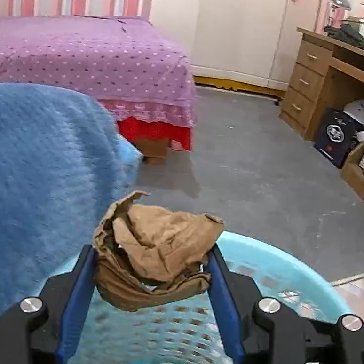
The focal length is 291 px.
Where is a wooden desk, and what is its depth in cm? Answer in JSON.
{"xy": [349, 86], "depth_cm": 153.0}
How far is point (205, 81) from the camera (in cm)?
242.1
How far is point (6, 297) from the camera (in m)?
0.164
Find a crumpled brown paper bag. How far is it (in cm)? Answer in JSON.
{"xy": [155, 249], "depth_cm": 10.1}
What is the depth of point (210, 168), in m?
1.313
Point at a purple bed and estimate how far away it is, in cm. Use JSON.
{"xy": [7, 59], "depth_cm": 88.5}
